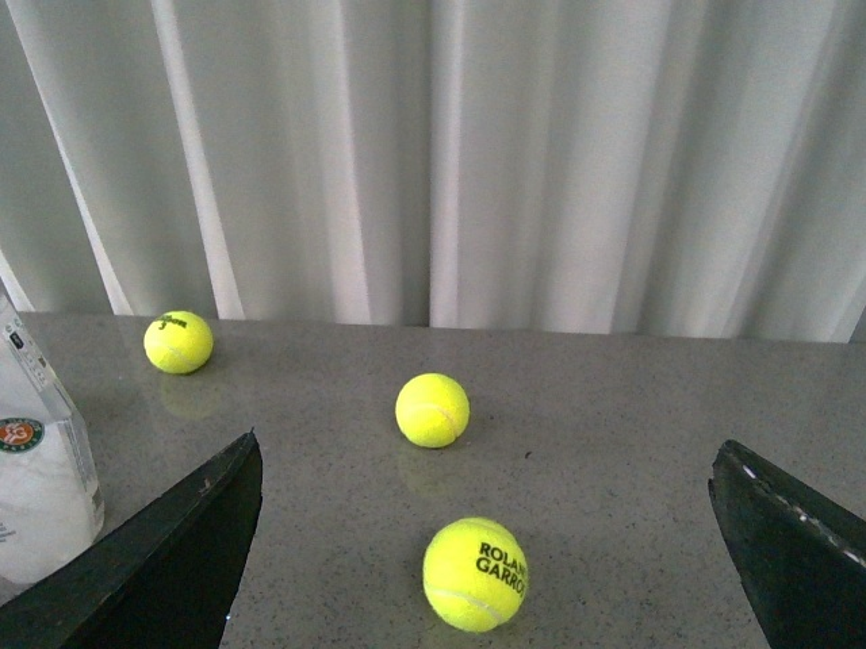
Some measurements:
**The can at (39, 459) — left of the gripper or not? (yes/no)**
Yes.

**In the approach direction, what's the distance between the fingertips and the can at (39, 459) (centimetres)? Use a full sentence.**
Along where the gripper points, the separation between its tips and the can at (39, 459) is 17.4 cm.

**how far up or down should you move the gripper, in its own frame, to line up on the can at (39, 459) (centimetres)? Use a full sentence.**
The up/down offset of the can at (39, 459) from the tool axis, in the end effector's frame, is 16.9 cm down.

